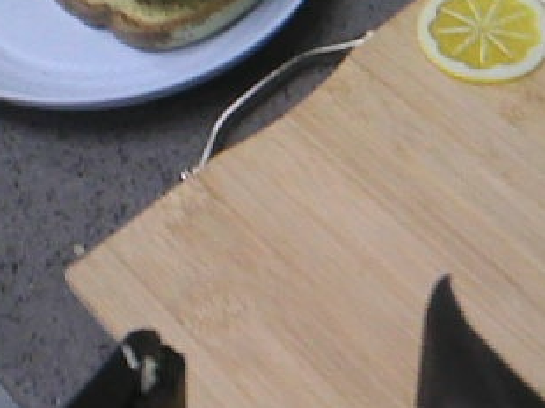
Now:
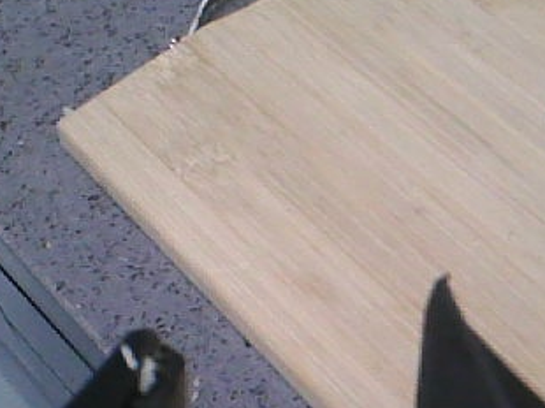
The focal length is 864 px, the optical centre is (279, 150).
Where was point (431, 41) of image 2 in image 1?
[456, 163]
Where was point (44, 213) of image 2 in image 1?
[54, 365]
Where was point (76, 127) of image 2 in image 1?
[83, 278]
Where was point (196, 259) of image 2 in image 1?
out of view
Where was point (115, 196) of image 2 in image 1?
hidden
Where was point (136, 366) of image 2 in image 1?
on the gripper
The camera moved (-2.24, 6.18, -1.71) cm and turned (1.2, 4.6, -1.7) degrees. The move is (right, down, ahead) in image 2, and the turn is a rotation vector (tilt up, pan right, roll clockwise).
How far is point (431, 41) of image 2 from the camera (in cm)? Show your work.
Same point in image 1: (456, 163)
Lens distortion: small
With the camera's turn undone = (456, 163) rotated by (-1.2, -4.6, 1.7) degrees = (384, 185)
Parallax in y = 185 - 41 = 144 px
Pixels from centre = 185 - 150 = 35 px
Depth = (focal length * move down - pixels from centre * move ahead) / parallax = (864 * 6.18 - 35 * (-1.71)) / 144 = (5339.52 - (-59.85)) / 144 = 5399.37 / 144 = 37.5 cm
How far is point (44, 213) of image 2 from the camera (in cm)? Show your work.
Same point in image 1: (54, 365)
Lens distortion: small
With the camera's turn undone = (54, 365) rotated by (-1.2, -4.6, 1.7) degrees = (-30, 382)
Parallax in y = 382 - 213 = 169 px
Pixels from centre = 382 - 150 = 232 px
Depth = (focal length * move down - pixels from centre * move ahead) / parallax = (864 * 6.18 - 232 * (-1.71)) / 169 = (5339.52 - (-396.72)) / 169 = 5736.24 / 169 = 33.9 cm
